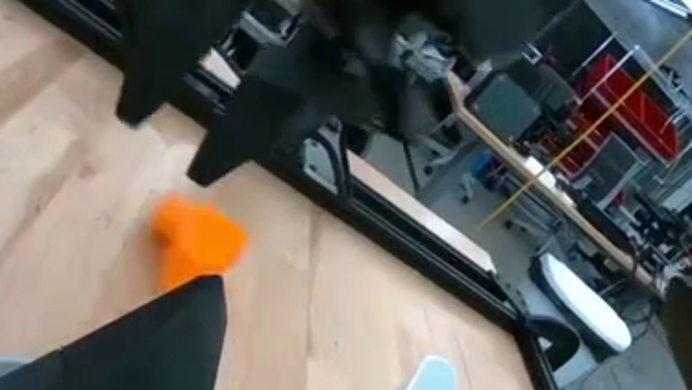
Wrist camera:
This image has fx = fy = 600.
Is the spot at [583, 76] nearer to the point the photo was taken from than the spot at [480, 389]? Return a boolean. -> False
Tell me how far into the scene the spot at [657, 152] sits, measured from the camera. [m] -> 4.68
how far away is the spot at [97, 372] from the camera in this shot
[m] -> 0.07
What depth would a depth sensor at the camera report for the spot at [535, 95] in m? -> 2.22
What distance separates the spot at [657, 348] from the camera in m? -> 4.93
